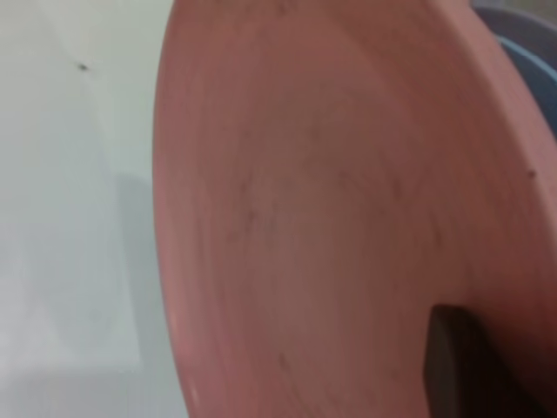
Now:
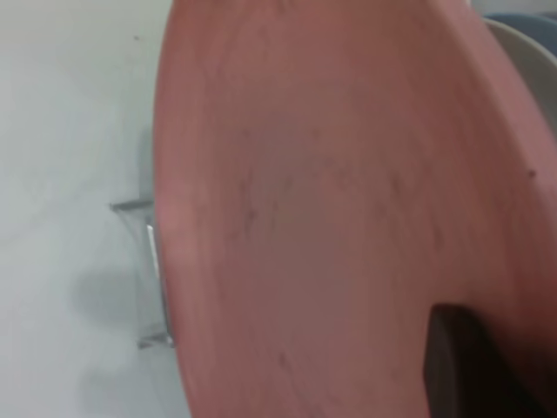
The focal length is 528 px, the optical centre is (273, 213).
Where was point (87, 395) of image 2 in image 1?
out of view
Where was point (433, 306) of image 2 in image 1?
on the gripper
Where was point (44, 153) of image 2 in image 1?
[150, 229]
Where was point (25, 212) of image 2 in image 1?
[155, 286]
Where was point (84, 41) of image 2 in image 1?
[142, 120]
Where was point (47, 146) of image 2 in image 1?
[149, 222]
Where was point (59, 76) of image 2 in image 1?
[134, 157]
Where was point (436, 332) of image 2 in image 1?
on the gripper
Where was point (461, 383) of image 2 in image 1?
on the gripper
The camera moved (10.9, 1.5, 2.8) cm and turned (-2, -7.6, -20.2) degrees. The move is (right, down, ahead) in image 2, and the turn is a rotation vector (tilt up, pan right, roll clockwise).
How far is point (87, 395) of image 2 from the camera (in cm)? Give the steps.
Same point in image 1: out of view, so can't triangulate
Depth ≈ 32.5 cm
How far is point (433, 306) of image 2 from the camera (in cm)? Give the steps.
Same point in image 1: it moves with the camera, so can't triangulate
Depth ≈ 12.5 cm
